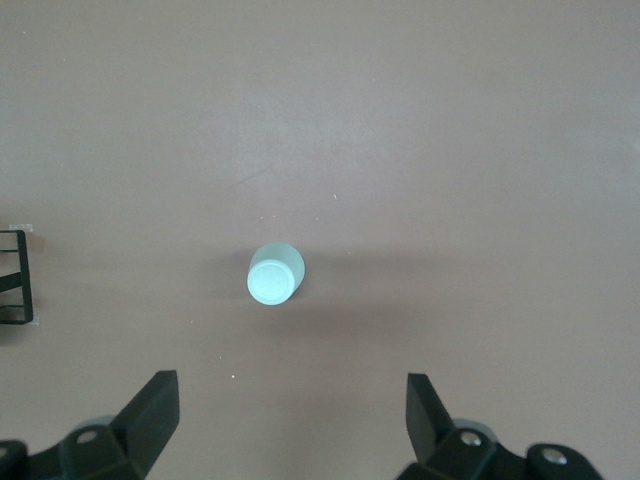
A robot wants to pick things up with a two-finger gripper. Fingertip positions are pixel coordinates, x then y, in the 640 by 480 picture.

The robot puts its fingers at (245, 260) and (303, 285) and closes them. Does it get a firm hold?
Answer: Yes

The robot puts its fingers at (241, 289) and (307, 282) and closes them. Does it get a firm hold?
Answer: Yes

